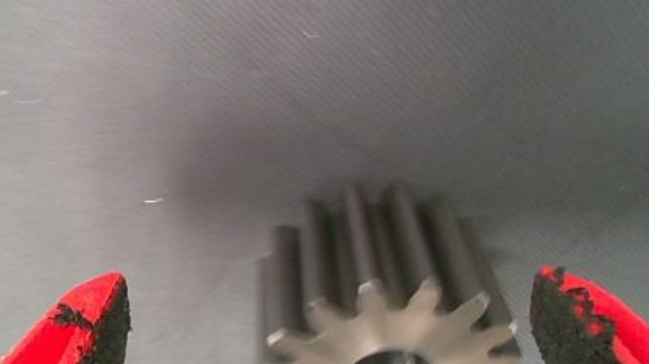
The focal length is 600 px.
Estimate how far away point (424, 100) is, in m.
0.110
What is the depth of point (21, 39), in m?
0.101
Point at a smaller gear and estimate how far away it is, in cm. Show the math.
Pixel: (366, 360)
Edges: (263, 318), (511, 318)
Size in the image = 511 - 263 = 248 px
Real size ~ 4.4 cm
Distance = focal length * real size / size in the image = 600 * 4.4 / 248 = 10.6 cm
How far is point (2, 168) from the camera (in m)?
0.116
